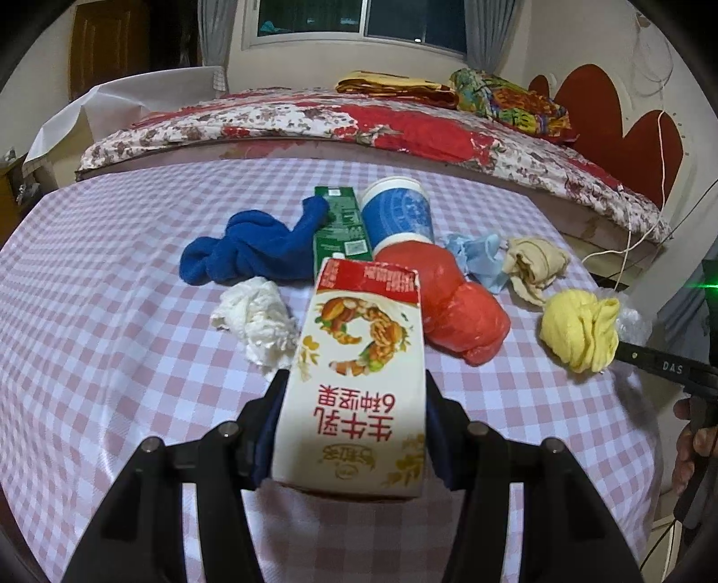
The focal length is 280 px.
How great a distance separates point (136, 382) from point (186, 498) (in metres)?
0.10

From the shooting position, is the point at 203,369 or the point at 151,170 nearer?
the point at 203,369

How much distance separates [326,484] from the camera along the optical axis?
7.2 cm

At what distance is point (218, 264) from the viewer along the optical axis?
0.674ft

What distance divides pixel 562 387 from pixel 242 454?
0.23 meters

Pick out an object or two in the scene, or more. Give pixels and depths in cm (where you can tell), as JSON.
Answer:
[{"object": "tabletop", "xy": [112, 314]}, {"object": "red bag", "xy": [454, 305], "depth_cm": 16.8}, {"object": "milk carton", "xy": [359, 382], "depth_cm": 9.7}, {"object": "paper cup", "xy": [398, 211], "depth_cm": 21.9}]

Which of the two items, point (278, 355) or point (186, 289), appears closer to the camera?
point (278, 355)

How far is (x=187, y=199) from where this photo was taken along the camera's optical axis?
0.34 m

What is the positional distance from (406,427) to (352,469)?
0.077 ft

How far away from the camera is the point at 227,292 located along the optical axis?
180 millimetres

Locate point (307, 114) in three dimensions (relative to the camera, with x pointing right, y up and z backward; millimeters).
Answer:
(-100, 354, -463)

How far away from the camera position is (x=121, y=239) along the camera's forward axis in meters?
0.26

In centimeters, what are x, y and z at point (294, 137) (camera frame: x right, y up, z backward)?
(-12.1, 29.7, -46.2)

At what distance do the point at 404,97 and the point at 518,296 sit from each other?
1.03 metres

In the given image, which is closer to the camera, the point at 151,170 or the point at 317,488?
the point at 317,488

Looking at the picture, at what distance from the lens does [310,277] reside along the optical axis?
220 mm

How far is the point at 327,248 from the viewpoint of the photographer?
18.4 cm

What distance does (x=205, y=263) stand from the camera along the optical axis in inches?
8.19
